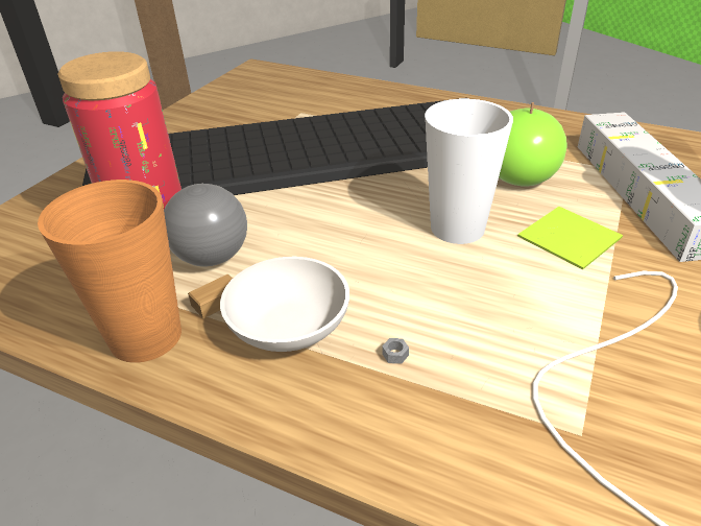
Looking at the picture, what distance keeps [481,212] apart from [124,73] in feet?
0.956

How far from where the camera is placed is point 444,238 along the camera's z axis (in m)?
0.510

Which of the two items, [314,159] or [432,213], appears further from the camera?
[314,159]

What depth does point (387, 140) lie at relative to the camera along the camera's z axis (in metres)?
0.627

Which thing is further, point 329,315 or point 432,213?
point 432,213

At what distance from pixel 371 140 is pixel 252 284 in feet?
0.828

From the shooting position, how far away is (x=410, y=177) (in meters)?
0.598

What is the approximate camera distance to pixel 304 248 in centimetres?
51.0

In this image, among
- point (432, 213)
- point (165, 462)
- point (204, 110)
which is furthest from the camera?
point (165, 462)

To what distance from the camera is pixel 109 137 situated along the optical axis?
442mm

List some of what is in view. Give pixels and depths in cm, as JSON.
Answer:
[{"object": "box", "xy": [660, 188], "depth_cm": 49.8}, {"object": "block", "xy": [209, 296], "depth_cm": 44.2}, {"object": "jar", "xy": [119, 120], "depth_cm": 43.6}, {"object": "nut", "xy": [395, 345], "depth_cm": 41.2}]

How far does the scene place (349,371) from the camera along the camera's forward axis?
0.401 metres

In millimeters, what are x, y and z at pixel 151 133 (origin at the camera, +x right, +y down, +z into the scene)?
(-151, -99, 458)

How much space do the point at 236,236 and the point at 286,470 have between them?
0.193 meters

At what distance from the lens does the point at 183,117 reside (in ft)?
2.376

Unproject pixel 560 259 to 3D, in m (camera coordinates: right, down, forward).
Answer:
(0.176, -0.003, 0.487)

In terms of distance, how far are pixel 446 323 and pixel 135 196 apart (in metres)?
0.233

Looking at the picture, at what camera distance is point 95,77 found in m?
0.423
